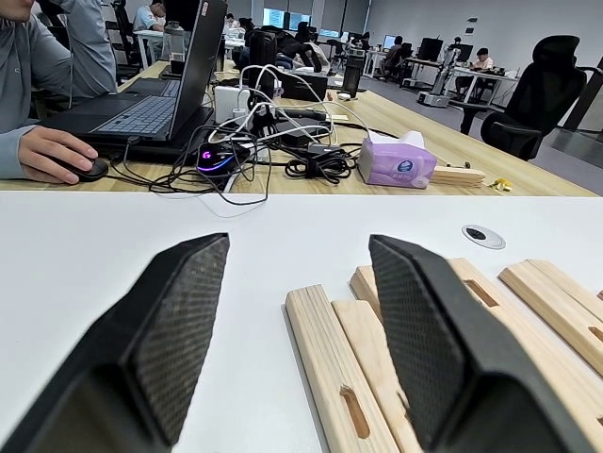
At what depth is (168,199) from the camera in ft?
1.371

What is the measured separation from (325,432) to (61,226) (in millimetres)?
368

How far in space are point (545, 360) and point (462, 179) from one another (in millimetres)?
450

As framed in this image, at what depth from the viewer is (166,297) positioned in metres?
0.060

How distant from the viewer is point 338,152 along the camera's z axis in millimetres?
618

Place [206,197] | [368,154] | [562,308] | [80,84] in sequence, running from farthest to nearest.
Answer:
1. [80,84]
2. [368,154]
3. [206,197]
4. [562,308]

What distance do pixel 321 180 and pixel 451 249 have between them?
263mm

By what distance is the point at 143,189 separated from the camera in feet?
1.447

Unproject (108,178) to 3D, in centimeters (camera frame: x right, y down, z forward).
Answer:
(-30.4, -8.9, 45.4)

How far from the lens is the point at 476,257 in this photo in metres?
0.395

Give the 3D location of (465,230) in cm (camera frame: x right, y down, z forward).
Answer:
(26.0, -0.7, 44.8)

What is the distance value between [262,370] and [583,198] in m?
0.792

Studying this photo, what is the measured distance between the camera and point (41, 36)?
683 millimetres

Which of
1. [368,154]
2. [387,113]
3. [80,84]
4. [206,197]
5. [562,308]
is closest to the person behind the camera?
[562,308]

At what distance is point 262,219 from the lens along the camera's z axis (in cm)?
40.9

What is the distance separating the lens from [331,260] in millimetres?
353

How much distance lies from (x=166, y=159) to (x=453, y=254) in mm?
487

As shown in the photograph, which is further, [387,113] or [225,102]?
[387,113]

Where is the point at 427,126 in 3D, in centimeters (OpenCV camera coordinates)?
(47.3, -40.2, 106.5)

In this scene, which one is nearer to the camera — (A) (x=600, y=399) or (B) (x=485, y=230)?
(A) (x=600, y=399)

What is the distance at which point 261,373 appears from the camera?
22.4cm

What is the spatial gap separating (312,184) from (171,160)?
10.01 inches

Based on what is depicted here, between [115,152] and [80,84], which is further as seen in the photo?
[80,84]
